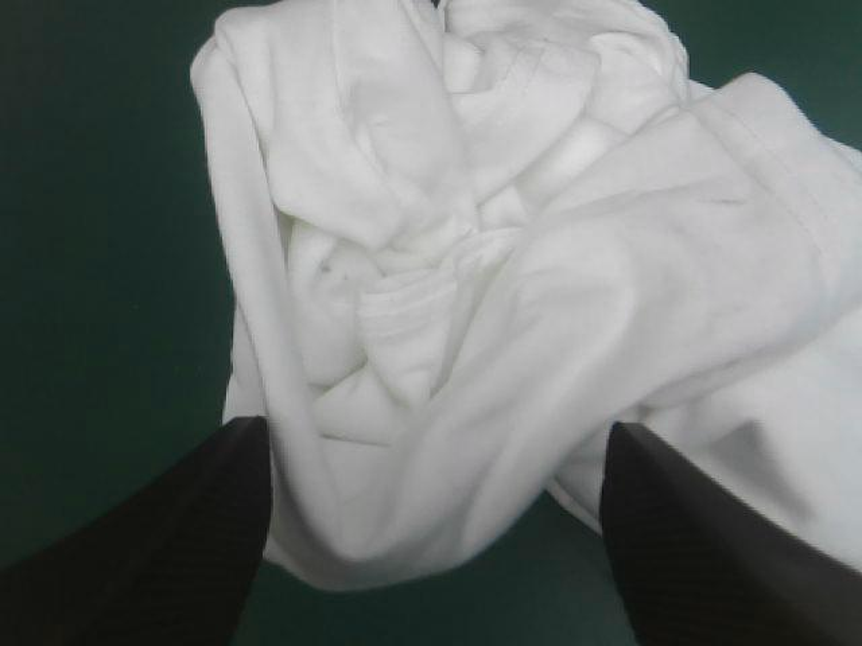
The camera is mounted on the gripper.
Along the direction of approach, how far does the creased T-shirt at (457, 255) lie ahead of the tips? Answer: 1.9 inches
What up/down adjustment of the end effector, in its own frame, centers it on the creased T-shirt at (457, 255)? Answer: Up 1.0 inches
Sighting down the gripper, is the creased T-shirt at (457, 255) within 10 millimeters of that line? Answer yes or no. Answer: No
